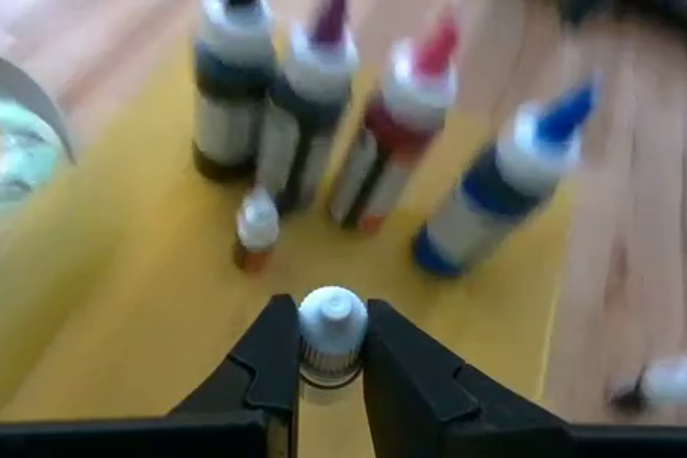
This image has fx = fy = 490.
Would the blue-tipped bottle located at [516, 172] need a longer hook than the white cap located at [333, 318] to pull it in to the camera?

yes

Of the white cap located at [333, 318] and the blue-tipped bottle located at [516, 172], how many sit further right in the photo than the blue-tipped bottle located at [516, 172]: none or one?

none

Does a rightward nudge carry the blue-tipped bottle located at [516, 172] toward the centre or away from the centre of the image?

away from the centre

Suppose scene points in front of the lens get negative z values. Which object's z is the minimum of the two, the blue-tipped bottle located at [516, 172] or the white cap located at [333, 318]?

the blue-tipped bottle

